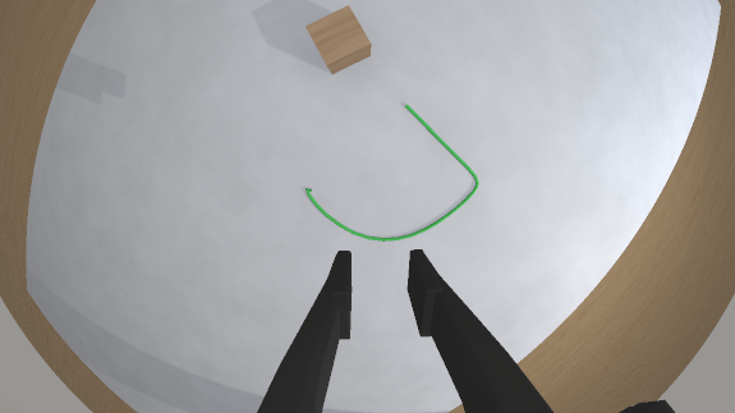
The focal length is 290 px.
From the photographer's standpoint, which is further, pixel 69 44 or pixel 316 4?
pixel 69 44

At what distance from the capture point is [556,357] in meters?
1.307

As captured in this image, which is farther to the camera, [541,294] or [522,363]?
[522,363]

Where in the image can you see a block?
(340, 40)

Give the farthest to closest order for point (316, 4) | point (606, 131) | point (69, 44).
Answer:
point (69, 44) > point (606, 131) > point (316, 4)

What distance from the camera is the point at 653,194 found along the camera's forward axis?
295mm

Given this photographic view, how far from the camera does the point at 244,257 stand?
31.5cm

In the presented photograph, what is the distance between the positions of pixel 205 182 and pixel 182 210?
0.052m

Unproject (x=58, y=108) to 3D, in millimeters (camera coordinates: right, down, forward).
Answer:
(-504, -159, 258)

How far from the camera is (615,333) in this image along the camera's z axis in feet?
4.239

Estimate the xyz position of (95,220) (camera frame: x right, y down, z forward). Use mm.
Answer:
(-416, 25, 306)

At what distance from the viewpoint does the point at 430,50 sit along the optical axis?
0.258m

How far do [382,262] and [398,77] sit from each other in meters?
0.195

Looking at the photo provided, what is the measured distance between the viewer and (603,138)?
27.7 centimetres

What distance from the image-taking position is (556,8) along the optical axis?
0.238 m

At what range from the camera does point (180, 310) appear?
33.8cm

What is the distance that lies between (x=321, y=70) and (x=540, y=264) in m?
0.338

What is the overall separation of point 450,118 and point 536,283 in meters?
0.236
